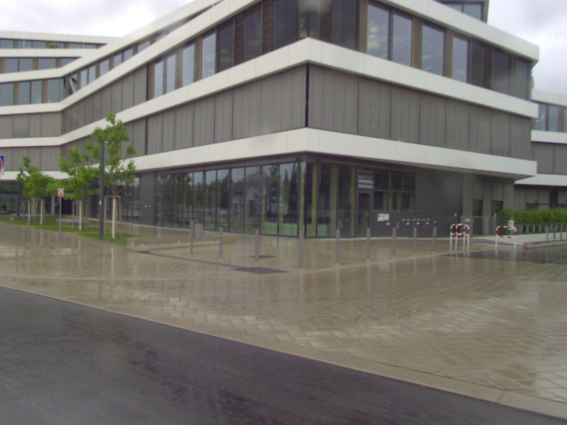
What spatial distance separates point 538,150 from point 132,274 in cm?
5034

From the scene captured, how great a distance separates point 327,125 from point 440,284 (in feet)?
50.7

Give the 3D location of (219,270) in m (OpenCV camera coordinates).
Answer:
(-1.65, 1.43, 12.00)

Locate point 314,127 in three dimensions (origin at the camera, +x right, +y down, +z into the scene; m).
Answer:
(1.49, -4.05, 23.50)

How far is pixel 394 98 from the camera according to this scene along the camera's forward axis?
27.7m

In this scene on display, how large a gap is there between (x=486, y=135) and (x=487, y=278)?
26.2m

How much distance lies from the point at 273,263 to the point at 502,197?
3206 cm

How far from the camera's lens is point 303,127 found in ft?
76.9

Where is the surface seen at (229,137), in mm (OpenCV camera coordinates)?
(-3235, -4341, 28155)

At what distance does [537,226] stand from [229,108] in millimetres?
24825

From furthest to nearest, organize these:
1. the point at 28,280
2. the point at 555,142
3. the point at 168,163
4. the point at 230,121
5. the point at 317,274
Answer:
the point at 555,142 > the point at 168,163 > the point at 230,121 > the point at 317,274 > the point at 28,280

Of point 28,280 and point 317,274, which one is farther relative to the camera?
point 317,274

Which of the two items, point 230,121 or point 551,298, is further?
point 230,121

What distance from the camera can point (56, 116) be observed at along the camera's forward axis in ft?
187

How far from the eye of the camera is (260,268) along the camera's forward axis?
491 inches

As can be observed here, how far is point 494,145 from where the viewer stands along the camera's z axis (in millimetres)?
34723

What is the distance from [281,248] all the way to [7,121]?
54.9 m

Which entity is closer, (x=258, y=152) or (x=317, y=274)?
(x=317, y=274)

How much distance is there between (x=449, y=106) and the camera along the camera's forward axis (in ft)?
103

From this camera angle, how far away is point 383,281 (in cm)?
1010

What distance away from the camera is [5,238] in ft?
78.5

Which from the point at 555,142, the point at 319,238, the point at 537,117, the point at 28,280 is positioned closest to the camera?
the point at 28,280

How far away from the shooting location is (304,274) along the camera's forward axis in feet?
37.8
